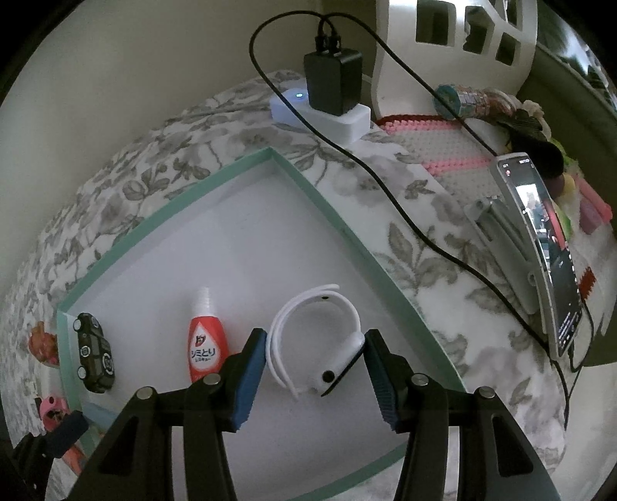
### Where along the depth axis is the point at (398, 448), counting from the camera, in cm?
10.7

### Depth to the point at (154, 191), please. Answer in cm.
22.3

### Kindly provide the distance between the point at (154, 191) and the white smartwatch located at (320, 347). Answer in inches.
9.9

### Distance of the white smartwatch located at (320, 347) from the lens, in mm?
141

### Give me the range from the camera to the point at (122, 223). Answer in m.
0.211

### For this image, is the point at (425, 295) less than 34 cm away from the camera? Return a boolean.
true

